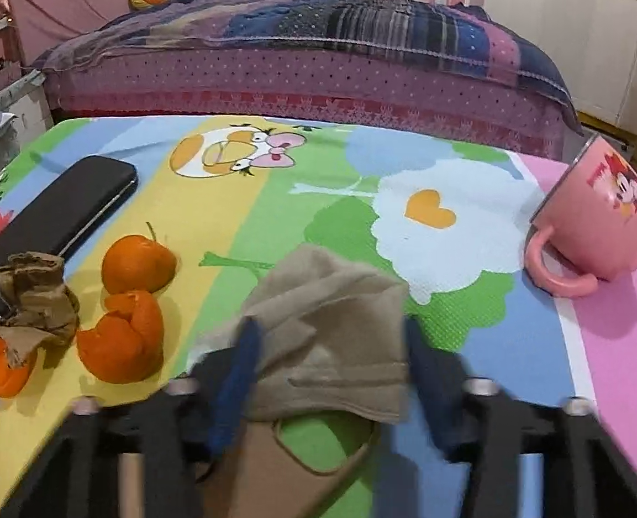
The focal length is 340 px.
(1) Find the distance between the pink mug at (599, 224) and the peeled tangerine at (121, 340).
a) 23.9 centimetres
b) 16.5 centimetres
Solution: a
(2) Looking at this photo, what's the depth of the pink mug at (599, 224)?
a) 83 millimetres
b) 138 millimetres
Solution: b
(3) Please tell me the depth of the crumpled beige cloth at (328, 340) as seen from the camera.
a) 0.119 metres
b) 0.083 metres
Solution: a
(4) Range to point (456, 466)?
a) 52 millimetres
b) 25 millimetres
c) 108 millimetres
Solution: c
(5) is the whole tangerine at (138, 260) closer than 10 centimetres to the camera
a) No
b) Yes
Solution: a
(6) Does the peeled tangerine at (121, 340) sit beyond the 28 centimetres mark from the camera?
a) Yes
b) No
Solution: b
